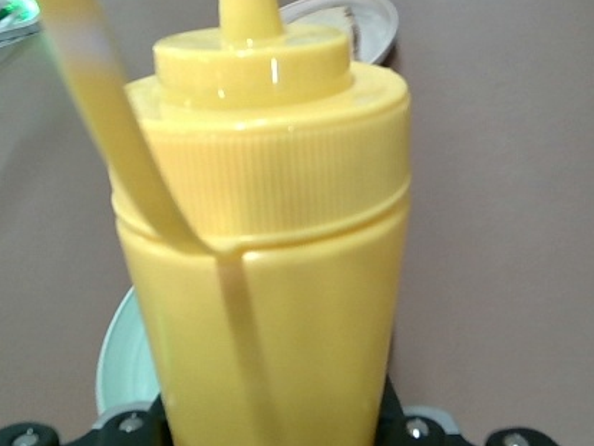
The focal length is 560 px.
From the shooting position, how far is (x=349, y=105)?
76 millimetres

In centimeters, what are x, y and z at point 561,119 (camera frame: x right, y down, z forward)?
(19.8, -7.7, 40.0)

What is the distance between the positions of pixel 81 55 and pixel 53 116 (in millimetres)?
708

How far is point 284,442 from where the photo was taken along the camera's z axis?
0.094 m

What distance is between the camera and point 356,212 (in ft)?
0.256

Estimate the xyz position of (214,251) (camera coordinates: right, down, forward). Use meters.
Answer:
(-0.011, 0.004, 0.074)

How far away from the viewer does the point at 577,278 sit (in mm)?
318

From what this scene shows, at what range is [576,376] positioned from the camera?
28.6cm

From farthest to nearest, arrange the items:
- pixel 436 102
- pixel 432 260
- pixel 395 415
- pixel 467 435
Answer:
1. pixel 436 102
2. pixel 432 260
3. pixel 467 435
4. pixel 395 415

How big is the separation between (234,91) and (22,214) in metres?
0.576

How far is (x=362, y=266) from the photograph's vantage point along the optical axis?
0.083m

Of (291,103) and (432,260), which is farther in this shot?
(432,260)

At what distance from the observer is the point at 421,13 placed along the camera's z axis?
22.12 inches

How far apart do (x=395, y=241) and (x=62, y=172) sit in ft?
1.929

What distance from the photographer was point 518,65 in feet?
1.495

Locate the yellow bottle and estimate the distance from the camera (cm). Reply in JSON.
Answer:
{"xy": [257, 278], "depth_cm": 7.6}

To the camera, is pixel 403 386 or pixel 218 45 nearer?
pixel 218 45

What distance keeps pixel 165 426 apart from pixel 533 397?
225 mm
